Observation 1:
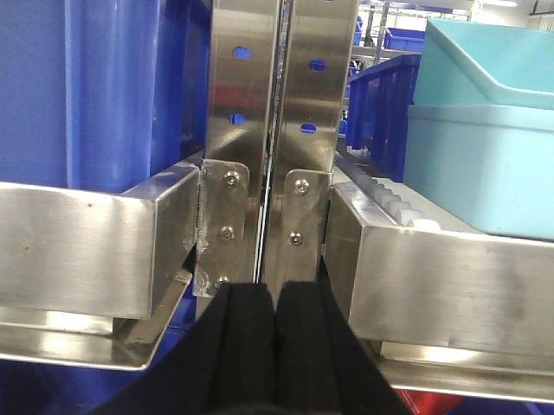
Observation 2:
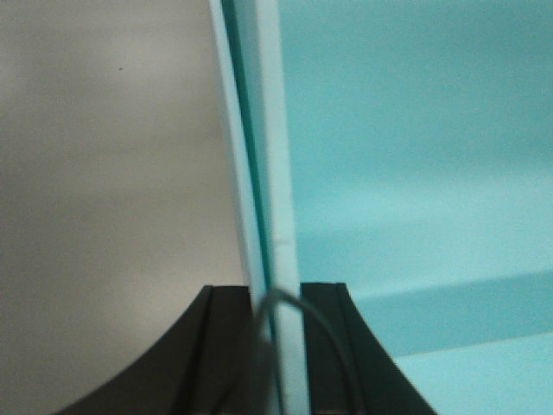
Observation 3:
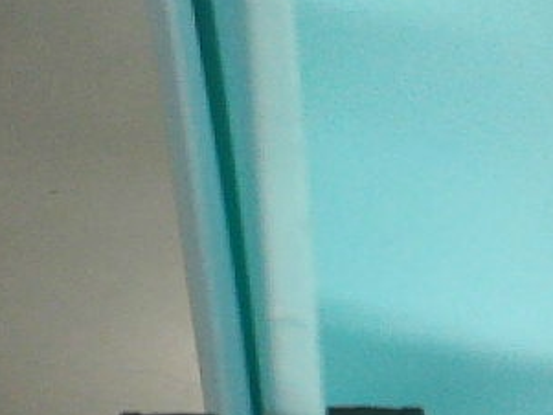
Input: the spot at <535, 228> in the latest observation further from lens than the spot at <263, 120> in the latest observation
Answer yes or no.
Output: Yes
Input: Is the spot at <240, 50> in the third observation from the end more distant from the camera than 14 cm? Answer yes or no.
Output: Yes
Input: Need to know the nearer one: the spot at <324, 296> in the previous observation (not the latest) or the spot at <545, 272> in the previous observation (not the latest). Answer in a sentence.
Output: Comparing the spot at <324, 296> in the previous observation (not the latest) and the spot at <545, 272> in the previous observation (not the latest), the smaller distance from the camera belongs to the spot at <324, 296> in the previous observation (not the latest).
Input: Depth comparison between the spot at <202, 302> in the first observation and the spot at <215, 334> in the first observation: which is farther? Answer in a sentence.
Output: Seen from the camera, of the spot at <202, 302> in the first observation and the spot at <215, 334> in the first observation the further one is the spot at <202, 302> in the first observation.
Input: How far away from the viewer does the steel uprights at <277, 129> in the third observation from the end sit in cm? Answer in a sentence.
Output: Looking through the camera, the steel uprights at <277, 129> in the third observation from the end is about 31.0 cm away.
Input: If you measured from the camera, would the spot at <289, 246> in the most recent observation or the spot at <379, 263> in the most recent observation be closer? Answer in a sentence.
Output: In the comparison between the spot at <289, 246> in the most recent observation and the spot at <379, 263> in the most recent observation, the closer to the camera is the spot at <289, 246> in the most recent observation.
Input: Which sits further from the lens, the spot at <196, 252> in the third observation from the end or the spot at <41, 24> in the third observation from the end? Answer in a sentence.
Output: Checking the spot at <41, 24> in the third observation from the end against the spot at <196, 252> in the third observation from the end, the farther from the camera turns out to be the spot at <196, 252> in the third observation from the end.
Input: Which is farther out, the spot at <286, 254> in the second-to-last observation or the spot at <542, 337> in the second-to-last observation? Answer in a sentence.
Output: Of the spot at <286, 254> in the second-to-last observation and the spot at <542, 337> in the second-to-last observation, the more remote from the camera is the spot at <542, 337> in the second-to-last observation.
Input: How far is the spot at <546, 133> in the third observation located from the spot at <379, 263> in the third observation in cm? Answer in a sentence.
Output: The actual distance between the spot at <546, 133> in the third observation and the spot at <379, 263> in the third observation is close to 4.6 cm.
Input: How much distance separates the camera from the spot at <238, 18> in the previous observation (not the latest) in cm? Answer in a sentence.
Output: The camera sees the spot at <238, 18> in the previous observation (not the latest) at a depth of 9.9 cm.
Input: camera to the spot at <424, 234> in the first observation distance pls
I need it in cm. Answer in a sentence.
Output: The spot at <424, 234> in the first observation sits 23.6 cm from the camera.
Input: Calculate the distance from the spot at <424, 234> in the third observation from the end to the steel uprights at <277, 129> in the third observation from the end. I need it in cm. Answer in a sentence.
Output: The real-world distance between the spot at <424, 234> in the third observation from the end and the steel uprights at <277, 129> in the third observation from the end is approximately 12.8 cm.
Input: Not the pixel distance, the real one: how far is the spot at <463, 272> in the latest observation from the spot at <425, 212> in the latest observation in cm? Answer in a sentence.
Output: In the real scene, the spot at <463, 272> in the latest observation and the spot at <425, 212> in the latest observation are separated by 1.8 cm, point to point.
